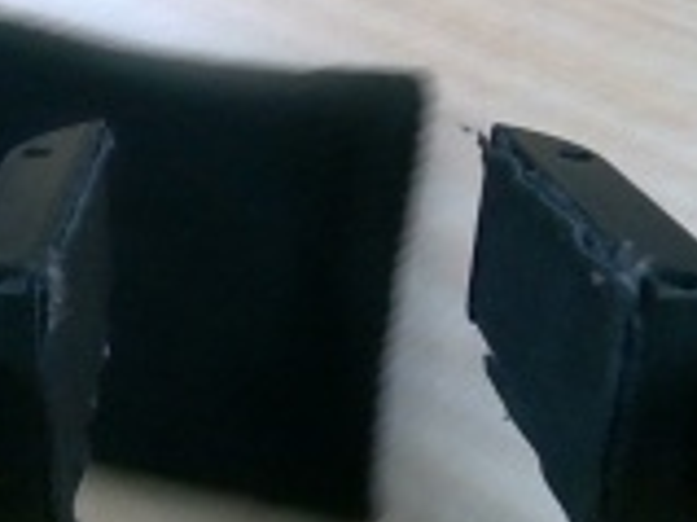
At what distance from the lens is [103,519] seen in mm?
139

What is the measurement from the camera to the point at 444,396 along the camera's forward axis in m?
0.15

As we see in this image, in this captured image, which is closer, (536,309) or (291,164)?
(536,309)

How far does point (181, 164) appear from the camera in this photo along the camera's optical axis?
0.515 feet

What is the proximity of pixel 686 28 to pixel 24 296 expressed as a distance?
0.15m

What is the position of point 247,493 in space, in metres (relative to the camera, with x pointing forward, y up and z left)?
(0.143, -0.034, 0.015)

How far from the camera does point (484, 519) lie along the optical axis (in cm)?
14.6

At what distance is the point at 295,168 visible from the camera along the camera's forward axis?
0.16 m

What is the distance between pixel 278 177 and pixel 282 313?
0.075 feet

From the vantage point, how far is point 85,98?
6.36 inches

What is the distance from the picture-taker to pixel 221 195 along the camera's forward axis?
6.11 inches

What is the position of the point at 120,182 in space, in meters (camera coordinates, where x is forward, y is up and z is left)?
(0.154, 0.013, 0.038)

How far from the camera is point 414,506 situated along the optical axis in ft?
0.48

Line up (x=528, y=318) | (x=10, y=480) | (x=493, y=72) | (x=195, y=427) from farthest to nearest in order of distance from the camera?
1. (x=493, y=72)
2. (x=195, y=427)
3. (x=528, y=318)
4. (x=10, y=480)

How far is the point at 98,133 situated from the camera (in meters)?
0.10

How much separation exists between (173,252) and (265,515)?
0.138ft

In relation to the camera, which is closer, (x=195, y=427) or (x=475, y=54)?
(x=195, y=427)

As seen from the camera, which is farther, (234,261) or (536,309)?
(234,261)

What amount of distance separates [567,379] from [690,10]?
12.1 cm

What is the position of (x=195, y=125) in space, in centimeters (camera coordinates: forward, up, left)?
(16.0, 2.3, 2.6)

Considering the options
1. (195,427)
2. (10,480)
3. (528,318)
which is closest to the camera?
(10,480)

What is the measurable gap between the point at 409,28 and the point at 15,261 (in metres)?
0.12

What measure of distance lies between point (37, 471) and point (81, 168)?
30mm
